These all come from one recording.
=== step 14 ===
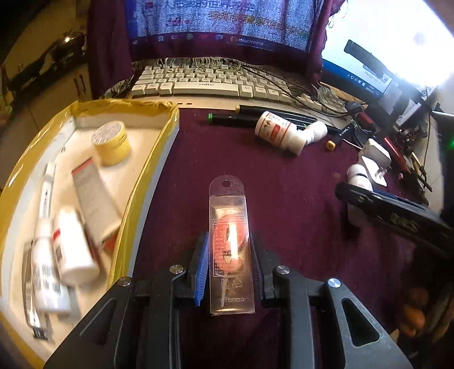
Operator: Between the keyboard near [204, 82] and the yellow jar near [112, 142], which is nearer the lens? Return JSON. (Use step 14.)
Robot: {"answer": "yellow jar"}
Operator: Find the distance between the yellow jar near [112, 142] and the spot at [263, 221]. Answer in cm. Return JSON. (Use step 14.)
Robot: {"answer_cm": 16}
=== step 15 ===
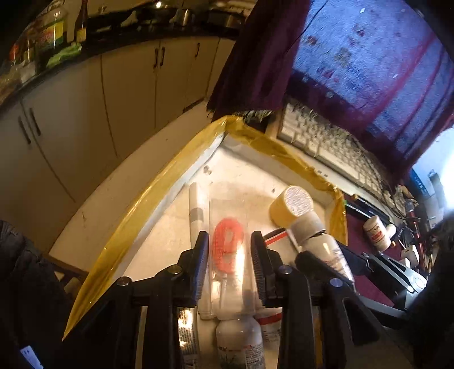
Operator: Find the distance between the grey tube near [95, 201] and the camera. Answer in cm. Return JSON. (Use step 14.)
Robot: {"answer_cm": 10}
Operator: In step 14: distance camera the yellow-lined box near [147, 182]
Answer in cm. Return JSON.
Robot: {"answer_cm": 12}
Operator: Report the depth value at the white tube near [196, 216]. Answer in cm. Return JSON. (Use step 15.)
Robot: {"answer_cm": 15}
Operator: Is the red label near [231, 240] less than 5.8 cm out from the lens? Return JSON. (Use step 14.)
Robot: {"answer": false}
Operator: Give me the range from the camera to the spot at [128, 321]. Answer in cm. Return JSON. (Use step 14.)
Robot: {"answer_cm": 4}
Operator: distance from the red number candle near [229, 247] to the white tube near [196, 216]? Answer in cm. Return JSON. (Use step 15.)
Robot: {"answer_cm": 4}
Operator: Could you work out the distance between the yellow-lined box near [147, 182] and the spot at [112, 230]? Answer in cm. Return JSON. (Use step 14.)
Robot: {"answer_cm": 5}
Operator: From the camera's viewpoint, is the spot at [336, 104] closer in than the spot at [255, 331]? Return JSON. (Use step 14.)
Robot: {"answer": false}
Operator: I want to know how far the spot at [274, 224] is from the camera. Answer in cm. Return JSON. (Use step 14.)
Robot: {"answer_cm": 14}
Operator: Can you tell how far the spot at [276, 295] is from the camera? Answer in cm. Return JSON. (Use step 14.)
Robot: {"answer_cm": 6}
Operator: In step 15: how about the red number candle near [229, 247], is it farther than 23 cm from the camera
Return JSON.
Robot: {"answer": false}
